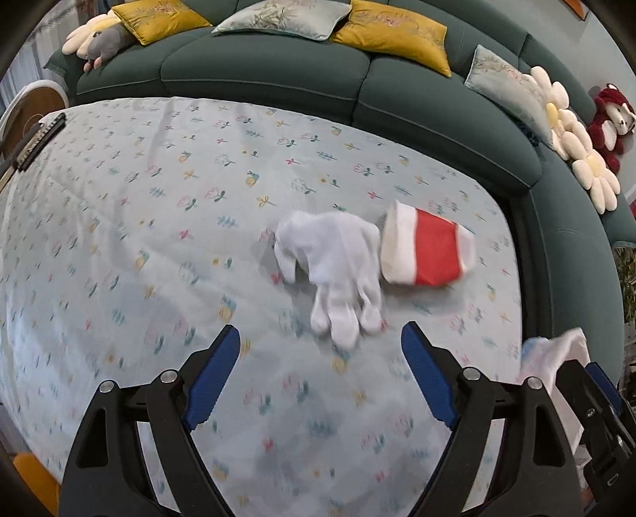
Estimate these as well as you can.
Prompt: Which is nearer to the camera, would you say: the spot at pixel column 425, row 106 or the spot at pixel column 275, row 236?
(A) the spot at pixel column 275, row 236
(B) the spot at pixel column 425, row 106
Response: A

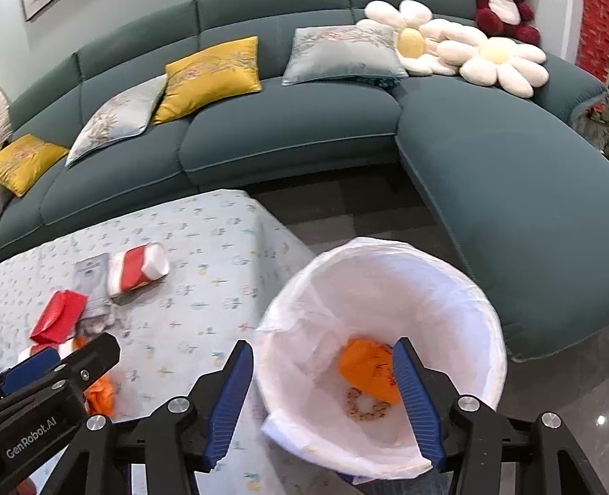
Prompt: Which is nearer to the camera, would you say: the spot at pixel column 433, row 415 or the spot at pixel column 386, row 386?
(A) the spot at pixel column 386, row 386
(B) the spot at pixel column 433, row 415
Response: B

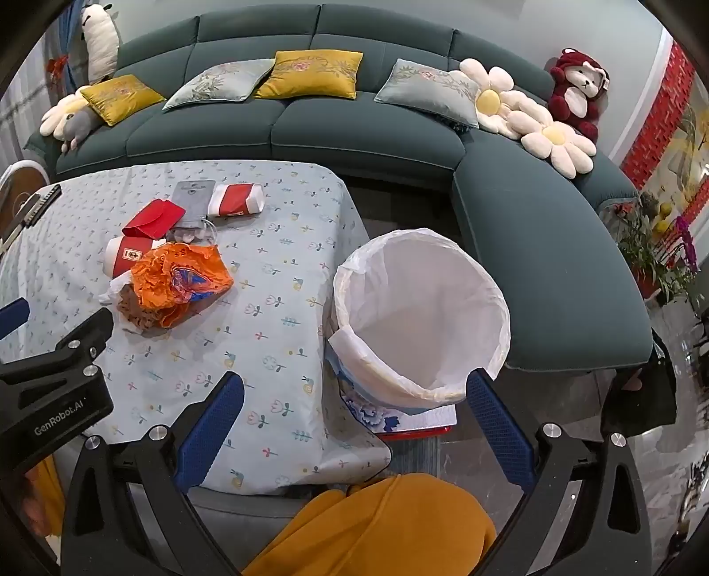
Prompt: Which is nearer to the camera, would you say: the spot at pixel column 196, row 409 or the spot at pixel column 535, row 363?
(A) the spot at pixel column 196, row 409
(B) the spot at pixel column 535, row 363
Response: A

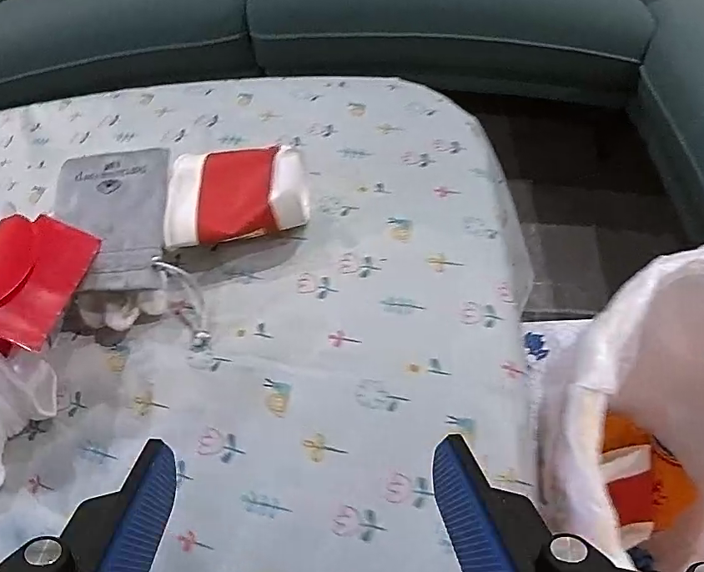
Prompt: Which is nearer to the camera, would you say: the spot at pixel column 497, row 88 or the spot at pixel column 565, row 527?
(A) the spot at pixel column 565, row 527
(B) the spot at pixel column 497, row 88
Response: A

